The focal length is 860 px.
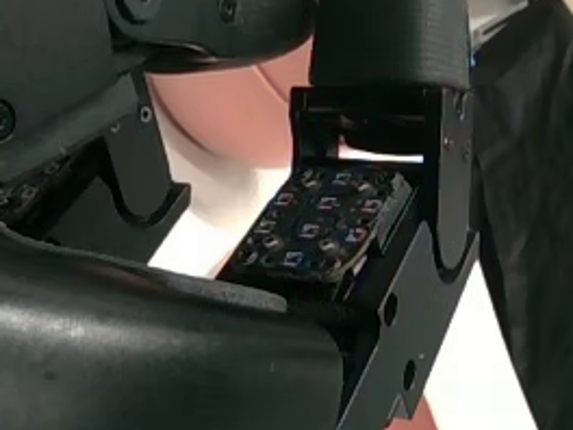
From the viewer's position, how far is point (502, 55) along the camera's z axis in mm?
1144

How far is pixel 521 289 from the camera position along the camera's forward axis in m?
0.996

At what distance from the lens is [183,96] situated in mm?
348

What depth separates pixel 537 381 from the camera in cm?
93.3

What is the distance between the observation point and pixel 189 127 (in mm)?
368

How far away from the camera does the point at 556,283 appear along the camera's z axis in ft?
3.200

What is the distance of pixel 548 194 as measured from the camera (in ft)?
3.392
